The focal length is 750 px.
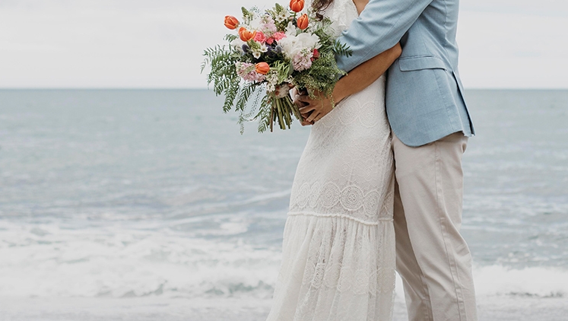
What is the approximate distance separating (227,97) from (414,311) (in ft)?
3.91

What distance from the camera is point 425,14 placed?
9.31 feet

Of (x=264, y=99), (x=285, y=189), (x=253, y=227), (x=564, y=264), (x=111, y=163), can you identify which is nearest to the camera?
(x=264, y=99)

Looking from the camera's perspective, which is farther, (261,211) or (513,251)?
(261,211)

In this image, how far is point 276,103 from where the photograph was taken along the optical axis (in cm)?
283

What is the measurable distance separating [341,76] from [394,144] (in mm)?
349

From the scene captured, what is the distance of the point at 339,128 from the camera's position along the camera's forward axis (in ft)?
9.66

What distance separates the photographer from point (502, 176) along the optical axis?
55.7ft

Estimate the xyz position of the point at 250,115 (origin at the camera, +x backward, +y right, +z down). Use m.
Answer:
(-2.87, -0.13, -0.17)

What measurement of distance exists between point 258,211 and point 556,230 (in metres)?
4.85

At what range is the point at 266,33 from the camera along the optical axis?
2739 mm

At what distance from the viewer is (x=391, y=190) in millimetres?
3018

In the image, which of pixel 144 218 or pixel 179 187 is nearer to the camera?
pixel 144 218

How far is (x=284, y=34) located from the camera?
2747mm

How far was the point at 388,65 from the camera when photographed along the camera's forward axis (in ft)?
9.27

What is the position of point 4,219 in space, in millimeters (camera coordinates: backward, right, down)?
(-11944, -4326, 906)

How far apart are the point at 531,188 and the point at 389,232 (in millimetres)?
12914

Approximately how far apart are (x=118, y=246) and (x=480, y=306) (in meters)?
4.59

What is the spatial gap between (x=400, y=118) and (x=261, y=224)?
8669 mm

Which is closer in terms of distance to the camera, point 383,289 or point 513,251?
point 383,289

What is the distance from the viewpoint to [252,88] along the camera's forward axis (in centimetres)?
284

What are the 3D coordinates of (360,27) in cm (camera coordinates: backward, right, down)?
(-271, 28, -49)

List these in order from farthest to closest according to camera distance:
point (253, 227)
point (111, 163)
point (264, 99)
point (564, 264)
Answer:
point (111, 163)
point (253, 227)
point (564, 264)
point (264, 99)
